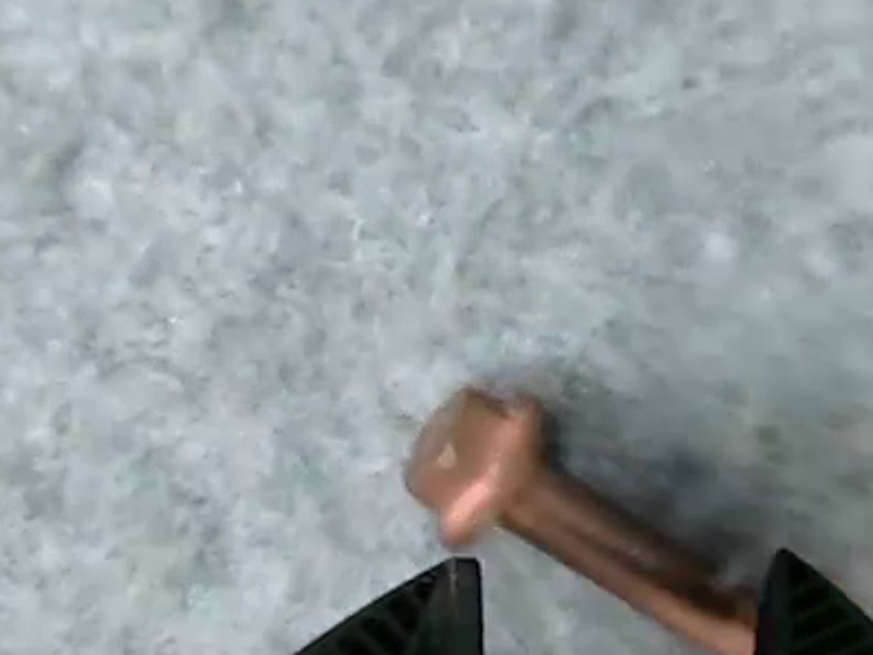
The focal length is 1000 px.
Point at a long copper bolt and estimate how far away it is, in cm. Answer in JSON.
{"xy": [475, 466], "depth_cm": 11.6}
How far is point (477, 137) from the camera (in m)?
0.11
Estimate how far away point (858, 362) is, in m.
0.12
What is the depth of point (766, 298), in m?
0.12
